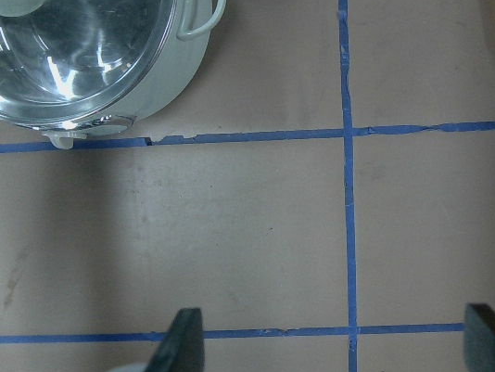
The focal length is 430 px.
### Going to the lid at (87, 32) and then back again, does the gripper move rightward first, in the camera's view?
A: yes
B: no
B

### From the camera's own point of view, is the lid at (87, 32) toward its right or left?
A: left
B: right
A

